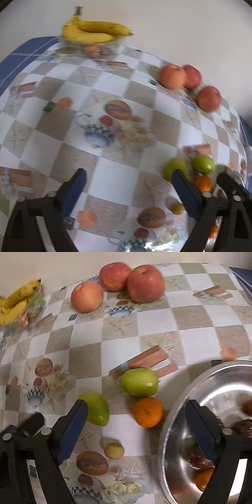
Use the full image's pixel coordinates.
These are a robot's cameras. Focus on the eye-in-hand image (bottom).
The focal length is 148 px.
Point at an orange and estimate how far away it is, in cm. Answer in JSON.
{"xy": [147, 415], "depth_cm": 16.9}
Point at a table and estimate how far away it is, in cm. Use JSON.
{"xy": [117, 341], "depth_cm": 25.3}
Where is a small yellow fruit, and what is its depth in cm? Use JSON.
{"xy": [114, 450], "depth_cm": 16.6}
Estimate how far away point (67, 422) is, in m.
0.08
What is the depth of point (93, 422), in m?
0.18
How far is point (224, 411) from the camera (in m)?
0.18
